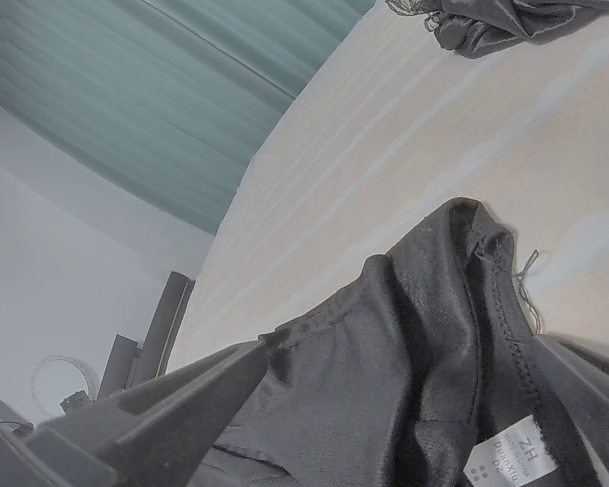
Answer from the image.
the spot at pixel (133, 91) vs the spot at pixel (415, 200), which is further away the spot at pixel (133, 91)
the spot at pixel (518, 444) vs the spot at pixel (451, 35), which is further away the spot at pixel (451, 35)
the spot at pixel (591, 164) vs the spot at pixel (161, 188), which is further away the spot at pixel (161, 188)
